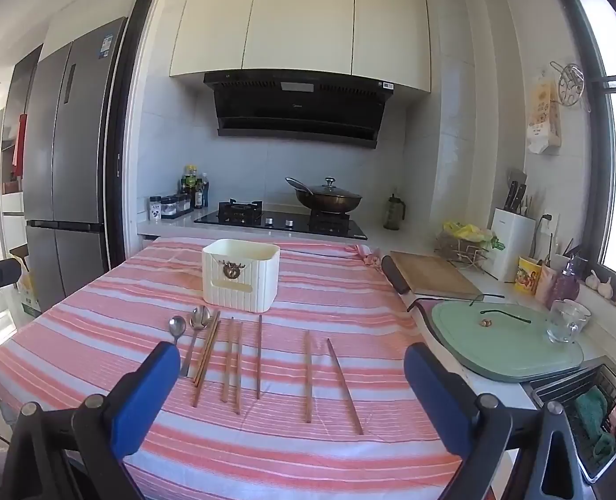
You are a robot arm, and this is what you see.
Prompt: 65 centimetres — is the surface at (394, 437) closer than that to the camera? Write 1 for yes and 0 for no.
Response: 1

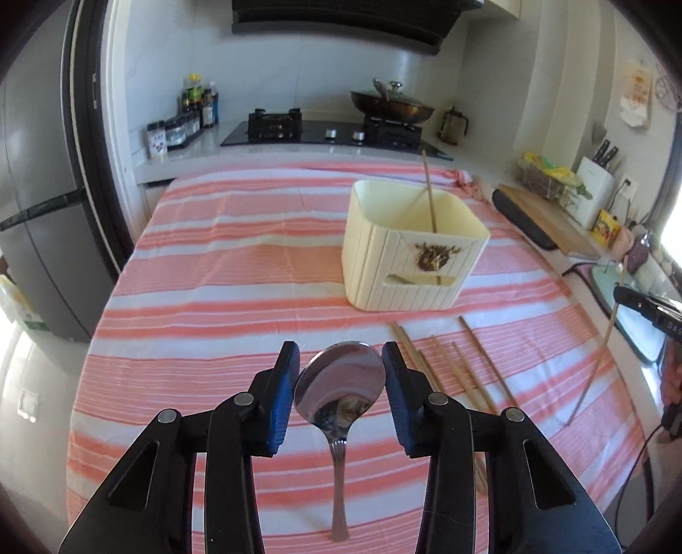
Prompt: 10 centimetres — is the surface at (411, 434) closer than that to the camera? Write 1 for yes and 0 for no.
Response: 1

